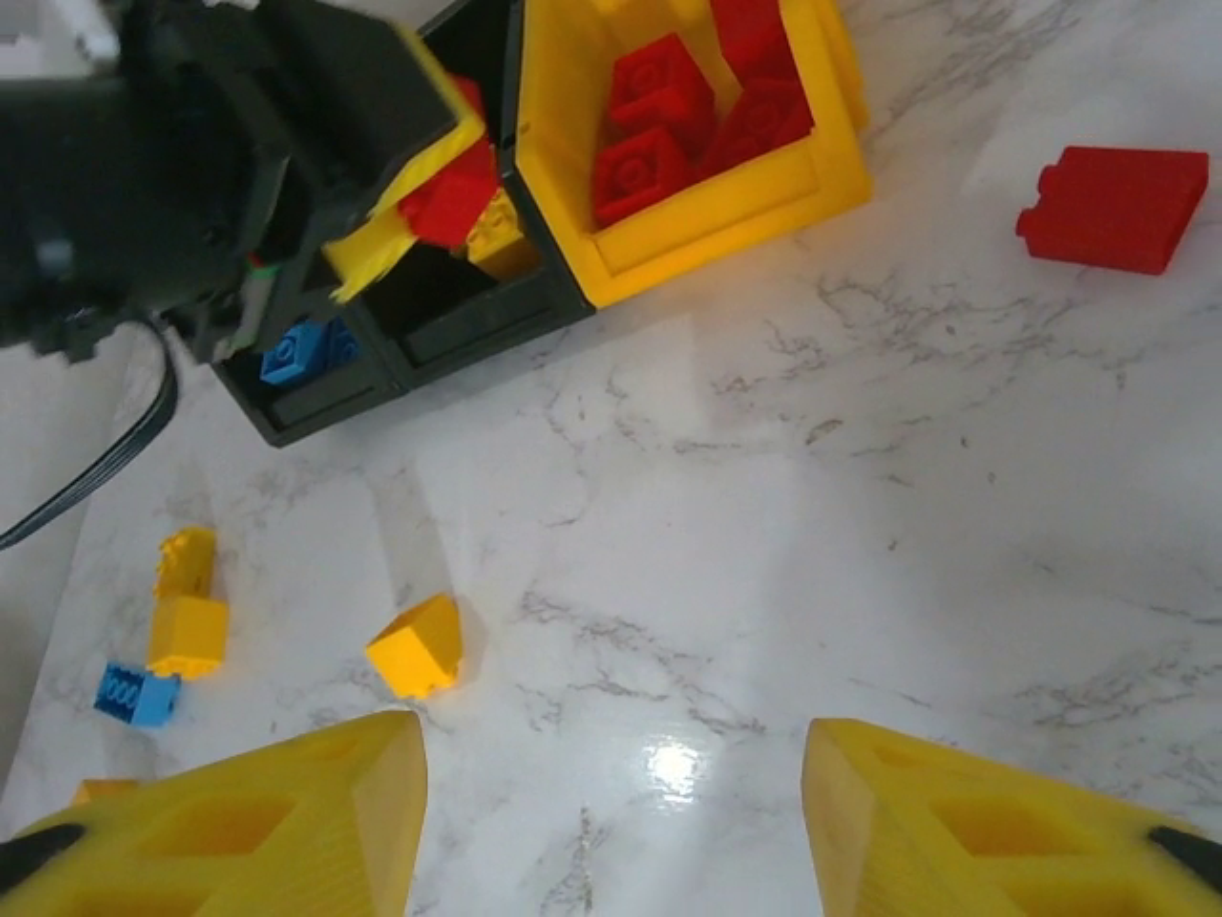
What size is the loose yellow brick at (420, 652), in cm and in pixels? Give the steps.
Physical size ≈ 4.0 cm
Edges: (380, 675), (460, 630)
Size in pixels = √((460 - 380)² + (675 - 630)²) = 92 px
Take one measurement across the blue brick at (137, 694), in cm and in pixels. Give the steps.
Physical size ≈ 3.4 cm
Edges: (131, 724), (142, 671)
Size in pixels = √((142 - 131)² + (724 - 671)²) = 54 px
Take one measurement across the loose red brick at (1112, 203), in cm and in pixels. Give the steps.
Physical size ≈ 3.5 cm
Edges: (1103, 266), (1120, 149)
Size in pixels = √((1120 - 1103)² + (266 - 149)²) = 118 px
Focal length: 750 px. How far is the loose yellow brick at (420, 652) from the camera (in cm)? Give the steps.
Distance = focal length · physical size / size in pixels = 750 · 4.0 / 92 = 32.6 cm
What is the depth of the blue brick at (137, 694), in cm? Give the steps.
Distance = focal length · physical size / size in pixels = 750 · 3.4 / 54 = 47.2 cm
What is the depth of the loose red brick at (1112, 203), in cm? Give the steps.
Distance = focal length · physical size / size in pixels = 750 · 3.5 / 118 = 22.2 cm
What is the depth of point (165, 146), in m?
0.175
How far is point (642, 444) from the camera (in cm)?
31.9
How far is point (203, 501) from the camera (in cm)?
54.7
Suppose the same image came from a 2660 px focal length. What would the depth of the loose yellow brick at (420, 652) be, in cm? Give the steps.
Distance = focal length · physical size / size in pixels = 2660 · 4.0 / 92 = 115.7 cm
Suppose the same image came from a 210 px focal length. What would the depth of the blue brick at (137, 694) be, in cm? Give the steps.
Distance = focal length · physical size / size in pixels = 210 · 3.4 / 54 = 13.2 cm
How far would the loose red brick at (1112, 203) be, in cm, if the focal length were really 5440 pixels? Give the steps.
Distance = focal length · physical size / size in pixels = 5440 · 3.5 / 118 = 161.4 cm
